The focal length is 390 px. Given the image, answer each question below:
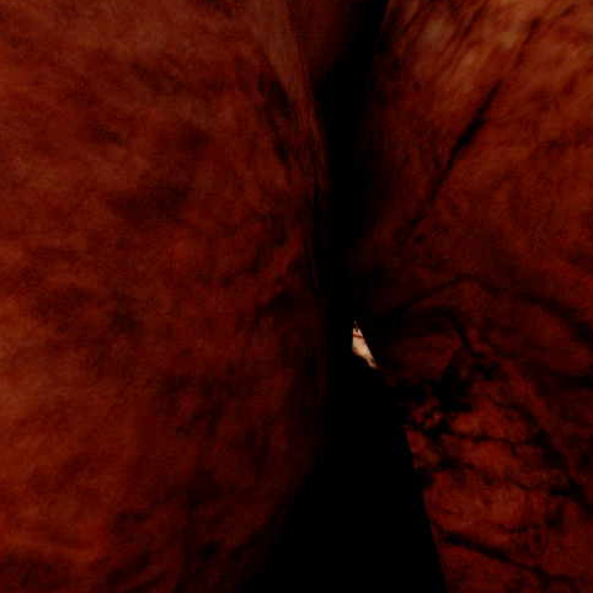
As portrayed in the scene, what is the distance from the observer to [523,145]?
11.3ft

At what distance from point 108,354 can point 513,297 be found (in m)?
3.47

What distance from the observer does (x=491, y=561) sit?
378 cm

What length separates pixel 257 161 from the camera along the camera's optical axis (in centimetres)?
251

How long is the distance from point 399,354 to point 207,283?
9.77 ft

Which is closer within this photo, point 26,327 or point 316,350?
point 26,327

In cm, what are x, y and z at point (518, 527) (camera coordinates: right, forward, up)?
(205, 367, -216)

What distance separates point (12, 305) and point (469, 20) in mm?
4360

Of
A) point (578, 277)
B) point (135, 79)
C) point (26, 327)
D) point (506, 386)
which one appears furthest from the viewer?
point (506, 386)

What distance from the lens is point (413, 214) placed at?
460cm

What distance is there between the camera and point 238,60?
7.51 feet

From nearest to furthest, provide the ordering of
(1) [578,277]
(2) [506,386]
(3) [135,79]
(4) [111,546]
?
(4) [111,546] → (3) [135,79] → (1) [578,277] → (2) [506,386]

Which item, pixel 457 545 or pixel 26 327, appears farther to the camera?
pixel 457 545

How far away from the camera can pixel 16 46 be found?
5.79 ft

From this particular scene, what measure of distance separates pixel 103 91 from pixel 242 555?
138 inches

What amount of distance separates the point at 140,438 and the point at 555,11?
4.09 metres

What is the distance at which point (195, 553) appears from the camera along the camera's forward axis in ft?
8.26

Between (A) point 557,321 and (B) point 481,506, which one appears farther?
(B) point 481,506

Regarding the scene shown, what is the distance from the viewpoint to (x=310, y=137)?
344 cm

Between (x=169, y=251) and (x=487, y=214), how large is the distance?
3.11 meters

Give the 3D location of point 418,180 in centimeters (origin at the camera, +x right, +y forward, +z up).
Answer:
(134, 455, 128)

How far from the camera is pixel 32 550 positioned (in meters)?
1.62

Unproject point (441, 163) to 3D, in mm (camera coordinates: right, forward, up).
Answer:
(1497, 4314, 1385)
